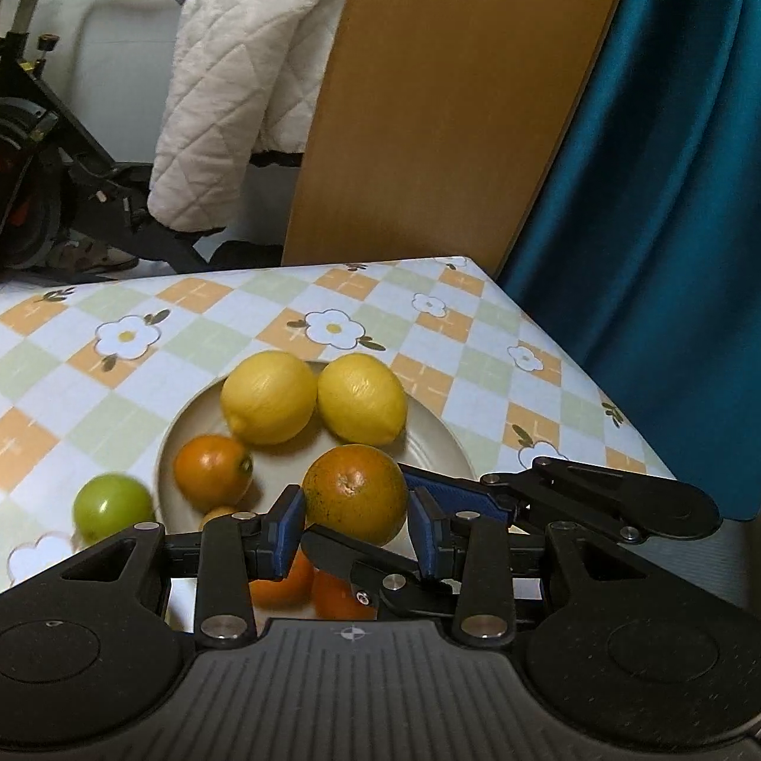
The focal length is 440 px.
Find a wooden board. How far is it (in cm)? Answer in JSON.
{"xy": [447, 100], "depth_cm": 44.9}
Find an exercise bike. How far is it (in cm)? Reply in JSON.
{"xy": [31, 183], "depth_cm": 78.0}
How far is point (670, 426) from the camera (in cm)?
44.7
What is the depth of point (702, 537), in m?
0.118
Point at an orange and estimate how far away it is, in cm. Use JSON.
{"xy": [211, 466], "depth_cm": 22.1}
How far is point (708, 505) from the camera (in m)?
0.130
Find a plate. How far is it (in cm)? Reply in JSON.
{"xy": [424, 444], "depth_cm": 30.7}
